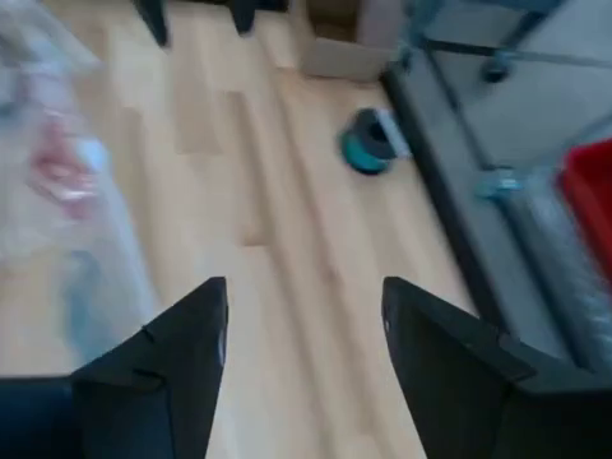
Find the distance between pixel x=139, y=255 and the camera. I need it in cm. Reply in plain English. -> 33.5 cm.
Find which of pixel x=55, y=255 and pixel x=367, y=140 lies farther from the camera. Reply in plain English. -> Pixel x=367, y=140 is farther.
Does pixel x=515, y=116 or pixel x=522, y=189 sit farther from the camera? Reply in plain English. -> Looks like pixel x=515, y=116.
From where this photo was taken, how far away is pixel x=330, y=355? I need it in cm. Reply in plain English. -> It's 36.2 cm away.
